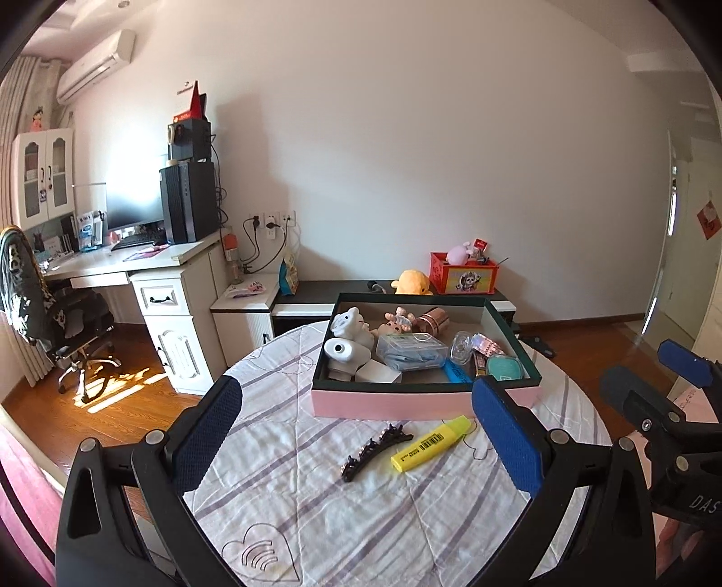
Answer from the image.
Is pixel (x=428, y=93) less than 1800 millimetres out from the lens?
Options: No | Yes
Yes
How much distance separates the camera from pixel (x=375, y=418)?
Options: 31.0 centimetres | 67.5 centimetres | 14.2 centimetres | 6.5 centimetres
31.0 centimetres
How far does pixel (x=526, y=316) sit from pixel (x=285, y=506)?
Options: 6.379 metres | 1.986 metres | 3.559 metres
1.986 metres
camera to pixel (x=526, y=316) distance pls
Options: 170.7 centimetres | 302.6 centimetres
170.7 centimetres
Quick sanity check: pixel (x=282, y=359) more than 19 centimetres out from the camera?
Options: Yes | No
Yes
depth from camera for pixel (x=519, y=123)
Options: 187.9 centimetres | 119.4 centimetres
119.4 centimetres
